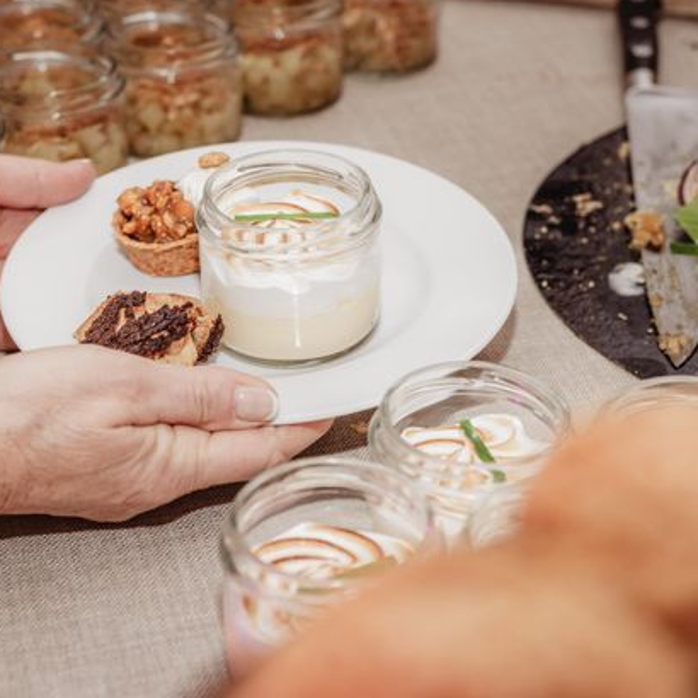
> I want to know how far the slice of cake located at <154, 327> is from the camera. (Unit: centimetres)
Estimated at 77.6 cm.
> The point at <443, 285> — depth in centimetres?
82.2 cm from the camera.
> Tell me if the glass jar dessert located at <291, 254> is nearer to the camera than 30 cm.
no
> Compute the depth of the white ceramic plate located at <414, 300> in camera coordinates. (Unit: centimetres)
About 82.5 cm.
